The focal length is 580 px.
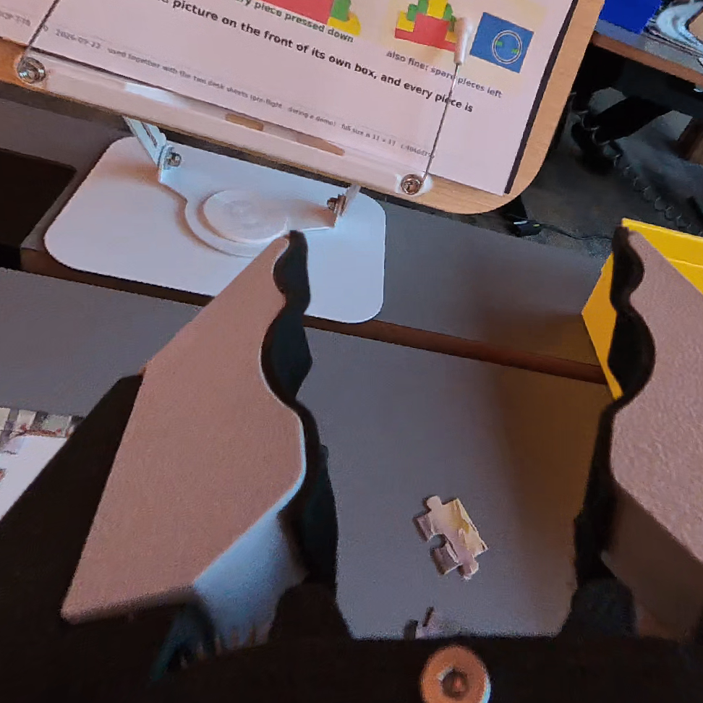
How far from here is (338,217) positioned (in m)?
0.48

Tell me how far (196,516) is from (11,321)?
0.35 meters

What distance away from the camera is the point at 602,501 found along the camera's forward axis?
6.9cm

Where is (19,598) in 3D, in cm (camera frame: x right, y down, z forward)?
(-3.3, 2.4, 7.2)

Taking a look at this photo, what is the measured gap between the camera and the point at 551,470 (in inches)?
15.42

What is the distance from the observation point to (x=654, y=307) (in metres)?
0.09

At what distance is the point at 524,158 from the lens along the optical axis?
0.33 metres

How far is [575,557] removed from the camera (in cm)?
35.4

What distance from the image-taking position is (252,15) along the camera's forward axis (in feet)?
0.96

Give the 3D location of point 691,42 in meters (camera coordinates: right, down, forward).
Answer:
(1.054, -0.966, 1.530)

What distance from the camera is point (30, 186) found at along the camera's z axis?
0.45 m

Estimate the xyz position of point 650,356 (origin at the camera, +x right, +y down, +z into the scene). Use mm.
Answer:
(48, 0, 85)

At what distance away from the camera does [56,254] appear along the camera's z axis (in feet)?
1.35
